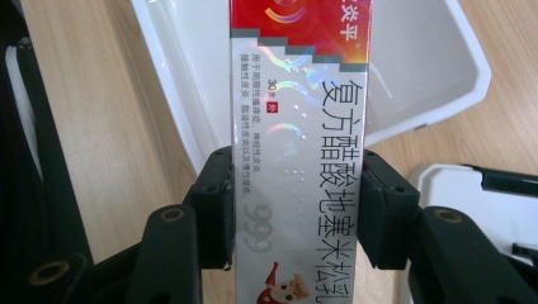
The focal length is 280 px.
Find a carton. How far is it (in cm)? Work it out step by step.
Location: (298, 126)
Edges: (234, 152), (363, 152)
Size in pixels = 363 - 234 = 129 px
Real size ≈ 3.8 cm
Distance = focal length * real size / size in pixels = 280 * 3.8 / 129 = 8.2 cm
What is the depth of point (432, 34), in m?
0.186
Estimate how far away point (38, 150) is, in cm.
31.7
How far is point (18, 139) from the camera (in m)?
0.311
